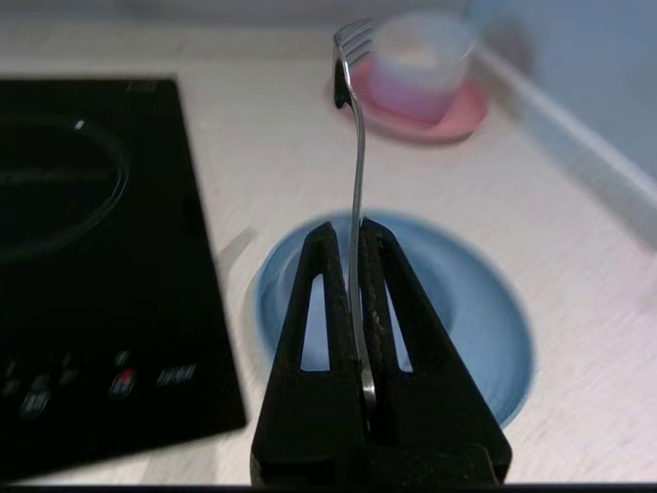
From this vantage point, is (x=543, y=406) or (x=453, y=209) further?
(x=453, y=209)

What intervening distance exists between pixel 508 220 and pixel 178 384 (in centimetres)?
34.1

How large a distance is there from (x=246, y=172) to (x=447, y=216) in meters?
0.199

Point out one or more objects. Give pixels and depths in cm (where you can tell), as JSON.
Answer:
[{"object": "matte light-blue plate", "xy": [474, 322], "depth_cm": 33.9}, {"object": "slim silver fork", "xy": [358, 171]}]

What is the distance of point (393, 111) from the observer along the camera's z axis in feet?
1.668

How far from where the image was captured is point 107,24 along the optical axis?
0.527m

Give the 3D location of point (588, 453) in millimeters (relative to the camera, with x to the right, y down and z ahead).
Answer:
(170, 136, 293)

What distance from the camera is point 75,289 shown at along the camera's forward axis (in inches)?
11.88

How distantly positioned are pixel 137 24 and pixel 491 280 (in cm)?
50.6

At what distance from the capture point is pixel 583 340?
35.7cm

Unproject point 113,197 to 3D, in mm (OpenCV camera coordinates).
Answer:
(-182, -41, 364)

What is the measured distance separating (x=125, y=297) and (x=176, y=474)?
12.6cm

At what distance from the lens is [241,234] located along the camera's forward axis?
1.213 ft

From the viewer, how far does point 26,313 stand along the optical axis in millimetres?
283

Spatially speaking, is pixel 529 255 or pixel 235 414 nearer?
pixel 235 414

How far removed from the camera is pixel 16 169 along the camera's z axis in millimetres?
369

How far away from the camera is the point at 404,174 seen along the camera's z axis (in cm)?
46.6
